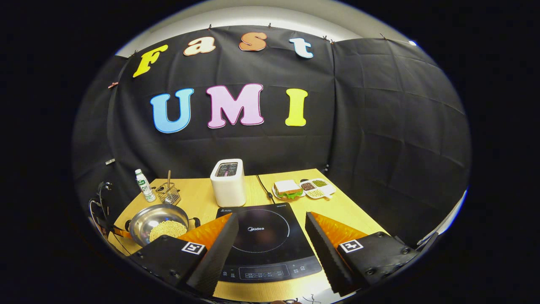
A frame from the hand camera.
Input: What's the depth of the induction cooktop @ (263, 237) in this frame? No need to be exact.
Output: about 0.32 meters
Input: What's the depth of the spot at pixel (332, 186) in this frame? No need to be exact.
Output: about 0.60 meters
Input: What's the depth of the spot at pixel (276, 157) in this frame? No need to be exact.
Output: about 0.98 meters
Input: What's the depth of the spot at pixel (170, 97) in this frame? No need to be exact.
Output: about 0.63 meters
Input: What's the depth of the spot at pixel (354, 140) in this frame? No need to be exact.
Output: about 0.86 meters
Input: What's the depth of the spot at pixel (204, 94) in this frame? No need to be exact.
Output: about 0.70 meters
